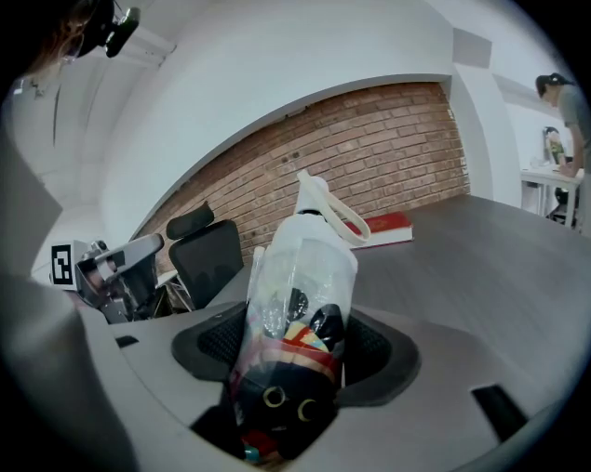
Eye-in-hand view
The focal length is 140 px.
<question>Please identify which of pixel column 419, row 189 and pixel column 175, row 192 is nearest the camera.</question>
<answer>Pixel column 419, row 189.</answer>
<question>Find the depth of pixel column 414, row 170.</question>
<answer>61.3 cm.</answer>
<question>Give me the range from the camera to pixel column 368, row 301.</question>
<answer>25.0 cm.</answer>
